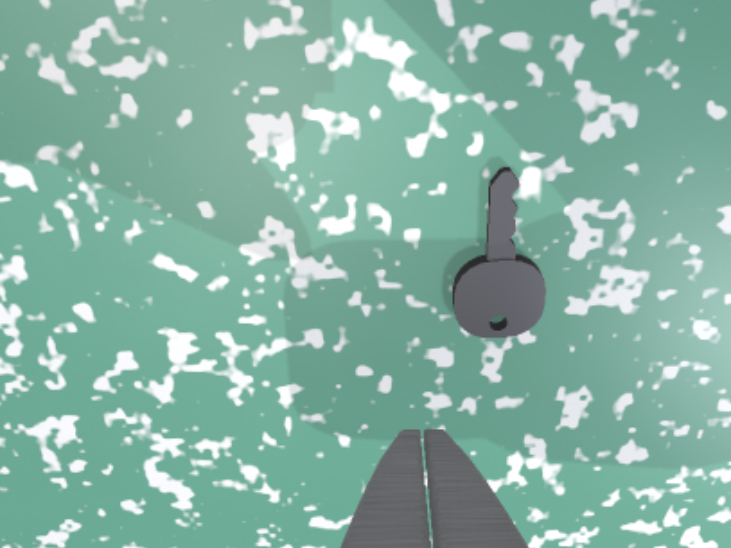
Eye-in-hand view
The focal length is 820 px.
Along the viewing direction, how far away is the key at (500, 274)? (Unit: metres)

It's roughly 0.171 metres from the lens.

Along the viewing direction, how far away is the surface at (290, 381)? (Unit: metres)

It's roughly 0.189 metres from the lens.

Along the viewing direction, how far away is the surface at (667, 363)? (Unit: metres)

It's roughly 0.188 metres from the lens.

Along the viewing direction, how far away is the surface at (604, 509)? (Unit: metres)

It's roughly 0.212 metres from the lens.

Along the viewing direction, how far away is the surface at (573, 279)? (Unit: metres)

It's roughly 0.176 metres from the lens.

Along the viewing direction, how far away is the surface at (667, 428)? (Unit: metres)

It's roughly 0.198 metres from the lens.

